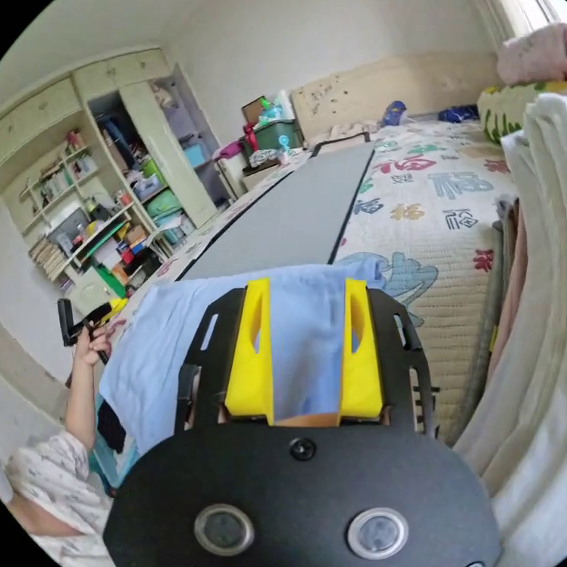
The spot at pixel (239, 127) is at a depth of 2.6 meters.
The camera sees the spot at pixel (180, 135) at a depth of 2.8 meters.
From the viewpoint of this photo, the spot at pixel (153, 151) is 2.4 meters away.
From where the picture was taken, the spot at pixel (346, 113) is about 1.9 meters away.
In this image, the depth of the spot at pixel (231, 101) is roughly 2.3 meters.
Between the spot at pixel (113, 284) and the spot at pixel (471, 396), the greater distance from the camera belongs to the spot at pixel (113, 284).
